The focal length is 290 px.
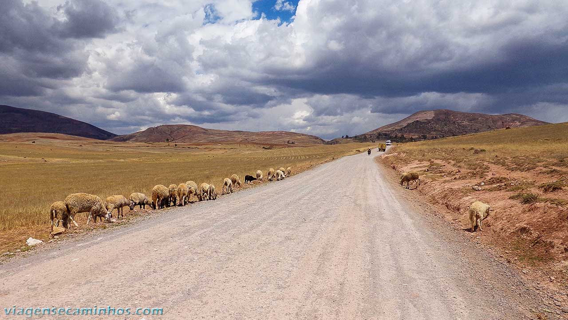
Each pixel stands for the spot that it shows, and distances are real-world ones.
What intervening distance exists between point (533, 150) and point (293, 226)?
41.4 meters

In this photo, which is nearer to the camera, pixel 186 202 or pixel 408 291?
pixel 408 291

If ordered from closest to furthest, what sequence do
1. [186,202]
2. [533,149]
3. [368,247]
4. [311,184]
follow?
[368,247] → [186,202] → [311,184] → [533,149]

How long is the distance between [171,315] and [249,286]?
1525 mm

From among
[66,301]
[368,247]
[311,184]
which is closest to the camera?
[66,301]

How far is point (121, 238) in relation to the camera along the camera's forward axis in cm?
891

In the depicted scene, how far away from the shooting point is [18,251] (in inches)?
317

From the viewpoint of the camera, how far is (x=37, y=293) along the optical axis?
533 cm

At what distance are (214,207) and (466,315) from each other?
11.5m

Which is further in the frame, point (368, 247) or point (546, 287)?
point (368, 247)

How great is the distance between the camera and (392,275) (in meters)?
6.26

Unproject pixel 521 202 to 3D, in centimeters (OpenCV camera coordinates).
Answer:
(902, 161, 1102)

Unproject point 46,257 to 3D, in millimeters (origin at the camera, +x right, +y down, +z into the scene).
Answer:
(-6020, 2472, 7355)

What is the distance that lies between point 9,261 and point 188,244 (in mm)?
4236

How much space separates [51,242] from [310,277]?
823cm

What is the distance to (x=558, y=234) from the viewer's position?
7.78 m

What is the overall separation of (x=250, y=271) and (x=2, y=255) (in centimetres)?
694

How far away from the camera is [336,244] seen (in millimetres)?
8352

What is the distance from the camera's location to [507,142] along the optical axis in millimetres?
72250

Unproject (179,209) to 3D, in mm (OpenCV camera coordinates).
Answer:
(-5291, 2493, 14734)

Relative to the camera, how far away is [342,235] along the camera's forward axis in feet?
30.3

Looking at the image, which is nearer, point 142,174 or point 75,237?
point 75,237

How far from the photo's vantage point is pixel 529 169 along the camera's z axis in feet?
62.7
